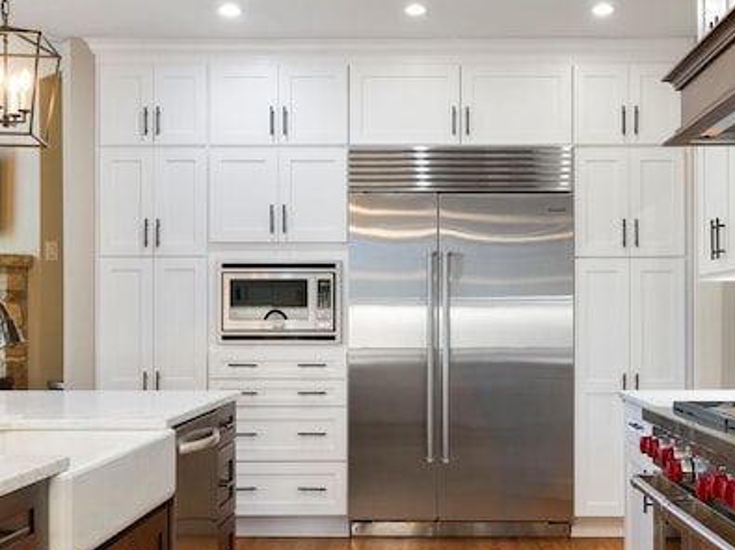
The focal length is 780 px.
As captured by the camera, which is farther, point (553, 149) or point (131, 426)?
point (553, 149)

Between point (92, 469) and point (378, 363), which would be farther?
point (378, 363)

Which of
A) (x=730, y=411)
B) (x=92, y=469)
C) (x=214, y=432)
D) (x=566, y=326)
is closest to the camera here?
(x=92, y=469)

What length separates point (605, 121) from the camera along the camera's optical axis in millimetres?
4340

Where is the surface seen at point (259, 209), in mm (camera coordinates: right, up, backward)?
(-598, 366, -4489)

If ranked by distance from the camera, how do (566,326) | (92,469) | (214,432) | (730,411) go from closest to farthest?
1. (92,469)
2. (730,411)
3. (214,432)
4. (566,326)

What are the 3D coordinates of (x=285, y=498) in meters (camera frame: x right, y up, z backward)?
(-0.45, -1.25, -4.35)

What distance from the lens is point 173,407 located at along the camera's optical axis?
2740 mm

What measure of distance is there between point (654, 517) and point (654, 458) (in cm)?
28

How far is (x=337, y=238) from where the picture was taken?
174 inches

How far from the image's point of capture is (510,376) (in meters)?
4.28

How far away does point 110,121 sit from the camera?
4.62 metres

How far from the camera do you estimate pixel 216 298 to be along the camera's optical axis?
177 inches

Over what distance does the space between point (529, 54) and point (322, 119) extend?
1.21m

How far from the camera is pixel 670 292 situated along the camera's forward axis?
424 centimetres

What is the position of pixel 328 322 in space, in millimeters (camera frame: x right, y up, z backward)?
(-214, -267, -4403)

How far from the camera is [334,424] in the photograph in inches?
172

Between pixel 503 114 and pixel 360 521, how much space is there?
2.42 metres

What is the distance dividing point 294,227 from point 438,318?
950mm

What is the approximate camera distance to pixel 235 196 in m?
4.51

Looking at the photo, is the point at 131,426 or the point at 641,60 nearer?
the point at 131,426

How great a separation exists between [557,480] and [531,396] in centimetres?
49

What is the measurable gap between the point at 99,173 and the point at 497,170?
7.35 feet
